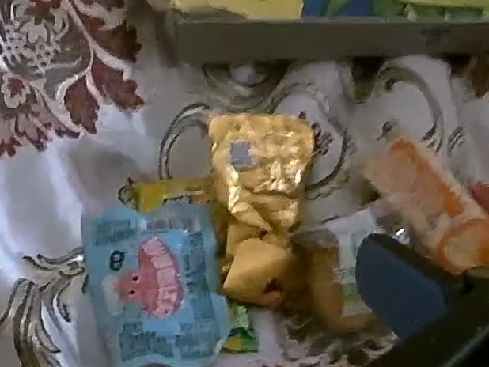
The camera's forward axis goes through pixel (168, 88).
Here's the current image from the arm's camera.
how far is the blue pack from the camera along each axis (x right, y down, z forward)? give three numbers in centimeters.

(-0.8, 8.7, 27.0)

